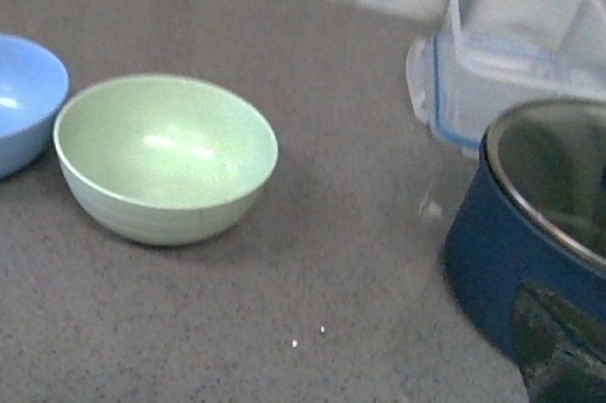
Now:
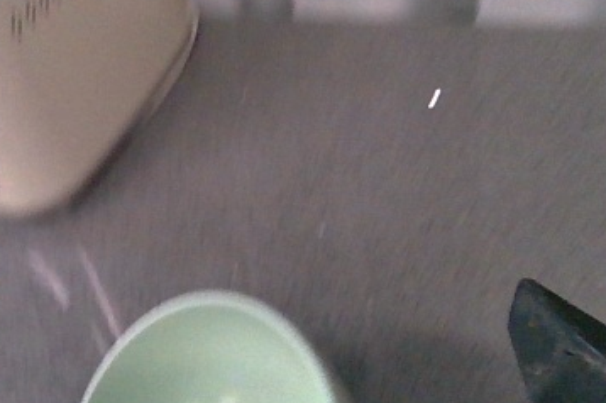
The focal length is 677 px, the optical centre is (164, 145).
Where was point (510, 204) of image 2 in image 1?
[190, 42]
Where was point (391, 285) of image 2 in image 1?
[109, 65]
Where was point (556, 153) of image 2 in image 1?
[223, 27]
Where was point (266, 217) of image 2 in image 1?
[36, 28]
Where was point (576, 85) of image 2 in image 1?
[244, 2]
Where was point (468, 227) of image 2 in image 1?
[162, 48]
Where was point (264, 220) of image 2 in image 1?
[34, 29]
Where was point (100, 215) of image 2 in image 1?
out of view
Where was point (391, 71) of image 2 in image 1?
out of view
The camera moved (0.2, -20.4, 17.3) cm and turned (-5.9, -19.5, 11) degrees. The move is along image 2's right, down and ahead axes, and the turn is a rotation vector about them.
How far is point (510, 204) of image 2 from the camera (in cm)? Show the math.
Match in image 1: (190, 42)
Lens distortion: small
Without the rotation = (190, 42) rotated by (5.9, 19.5, -11) degrees = (405, -68)
Shift in y = -68 − 204 = -272 px
Pixels from centre = -68 − 145 = -213 px
Depth = (focal length × move down − pixels from centre × move ahead) ÷ shift = (677 × (-20.4) − (-213) × 17.3) ÷ (-272) = (-13810.8 − (-3684.9)) ÷ (-272) = -10125.9 ÷ (-272) = 37.2 cm
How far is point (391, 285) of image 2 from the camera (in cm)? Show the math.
Match in image 1: (109, 65)
Lens distortion: small
Without the rotation = (109, 65) rotated by (5.9, 19.5, -11) degrees = (321, -21)
Shift in y = -21 − 285 = -306 px
Pixels from centre = -21 − 145 = -166 px
Depth = (focal length × move down − pixels from centre × move ahead) ÷ shift = (677 × (-20.4) − (-166) × 17.3) ÷ (-306) = (-13810.8 − (-2871.8)) ÷ (-306) = -10939 ÷ (-306) = 35.7 cm
